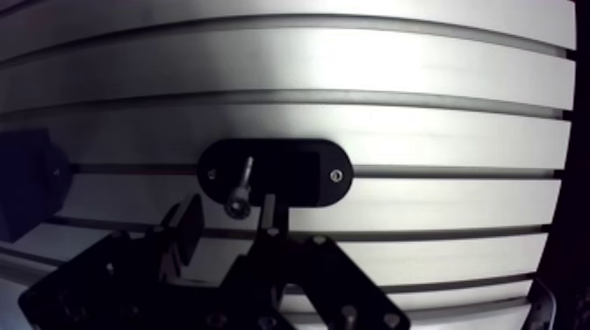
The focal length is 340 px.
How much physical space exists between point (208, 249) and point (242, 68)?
13.8cm

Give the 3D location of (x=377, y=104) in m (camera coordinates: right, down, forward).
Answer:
(0.057, -0.046, 0.214)

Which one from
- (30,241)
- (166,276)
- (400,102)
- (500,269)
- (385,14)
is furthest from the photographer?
(30,241)

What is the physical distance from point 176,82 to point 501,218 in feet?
0.871

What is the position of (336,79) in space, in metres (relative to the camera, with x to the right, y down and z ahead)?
(0.029, -0.060, 0.208)

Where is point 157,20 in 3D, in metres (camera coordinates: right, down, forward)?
(-0.092, -0.105, 0.200)

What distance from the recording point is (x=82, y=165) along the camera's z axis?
243 mm

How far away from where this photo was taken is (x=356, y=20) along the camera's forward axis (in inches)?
7.93

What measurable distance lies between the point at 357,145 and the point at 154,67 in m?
0.149

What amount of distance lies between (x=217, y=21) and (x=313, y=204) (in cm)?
13.9

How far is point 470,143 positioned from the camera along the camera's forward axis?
8.44 inches

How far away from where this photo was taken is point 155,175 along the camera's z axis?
23.5 centimetres

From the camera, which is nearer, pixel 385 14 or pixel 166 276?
pixel 166 276

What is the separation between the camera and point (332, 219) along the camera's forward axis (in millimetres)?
237

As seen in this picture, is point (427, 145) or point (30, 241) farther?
point (30, 241)

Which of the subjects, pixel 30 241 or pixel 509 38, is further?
pixel 30 241

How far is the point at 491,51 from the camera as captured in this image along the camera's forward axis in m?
0.193

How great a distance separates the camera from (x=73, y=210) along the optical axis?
0.250 meters

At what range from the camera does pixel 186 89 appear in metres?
0.214

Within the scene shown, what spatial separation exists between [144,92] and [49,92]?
0.096m

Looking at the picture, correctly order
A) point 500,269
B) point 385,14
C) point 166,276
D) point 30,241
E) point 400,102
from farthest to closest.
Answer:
point 30,241
point 500,269
point 400,102
point 385,14
point 166,276

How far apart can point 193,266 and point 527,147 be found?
0.919 feet

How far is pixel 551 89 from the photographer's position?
196 mm
